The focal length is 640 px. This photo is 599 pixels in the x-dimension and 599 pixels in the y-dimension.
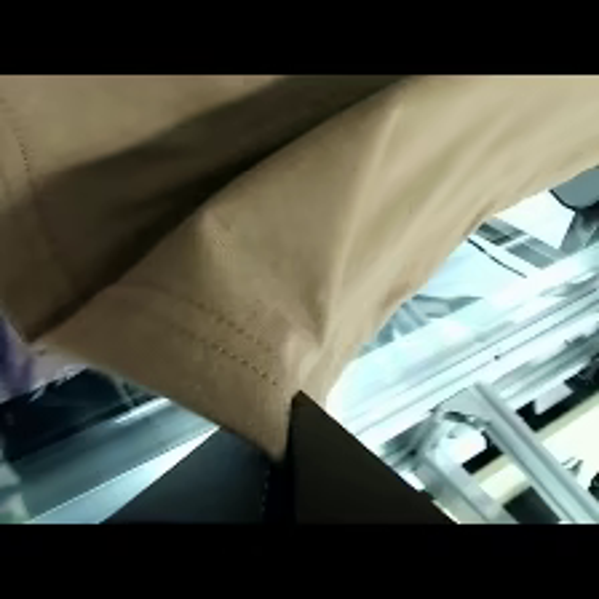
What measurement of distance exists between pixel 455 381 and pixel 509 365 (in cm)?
7.0

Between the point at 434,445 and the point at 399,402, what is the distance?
0.12 meters

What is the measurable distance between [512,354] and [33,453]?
0.39 metres

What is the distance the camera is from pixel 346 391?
43.2cm

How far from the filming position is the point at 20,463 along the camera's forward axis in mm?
291

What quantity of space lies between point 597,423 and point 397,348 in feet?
1.91

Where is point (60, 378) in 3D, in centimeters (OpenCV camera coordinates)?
(-9.1, 2.9, 26.8)

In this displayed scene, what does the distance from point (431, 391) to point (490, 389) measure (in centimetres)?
4.9

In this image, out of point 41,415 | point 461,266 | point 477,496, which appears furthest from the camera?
point 477,496

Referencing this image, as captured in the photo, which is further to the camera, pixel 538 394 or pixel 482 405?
pixel 538 394

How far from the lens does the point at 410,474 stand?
2.045ft

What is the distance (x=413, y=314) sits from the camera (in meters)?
0.40

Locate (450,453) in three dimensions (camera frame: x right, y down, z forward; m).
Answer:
(0.162, 0.136, 0.608)

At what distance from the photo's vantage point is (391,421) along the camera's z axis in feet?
1.60

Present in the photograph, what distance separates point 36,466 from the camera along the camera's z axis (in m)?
0.30

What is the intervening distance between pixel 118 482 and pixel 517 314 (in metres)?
0.32

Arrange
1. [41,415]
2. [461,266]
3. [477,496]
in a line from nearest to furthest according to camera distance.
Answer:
[41,415] < [461,266] < [477,496]

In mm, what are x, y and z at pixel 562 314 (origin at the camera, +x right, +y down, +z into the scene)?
(241, 4, 546)

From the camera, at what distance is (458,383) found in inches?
19.80

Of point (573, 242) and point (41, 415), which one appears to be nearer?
point (41, 415)

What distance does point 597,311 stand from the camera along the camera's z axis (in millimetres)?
567

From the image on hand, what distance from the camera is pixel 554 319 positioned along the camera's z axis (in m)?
0.55
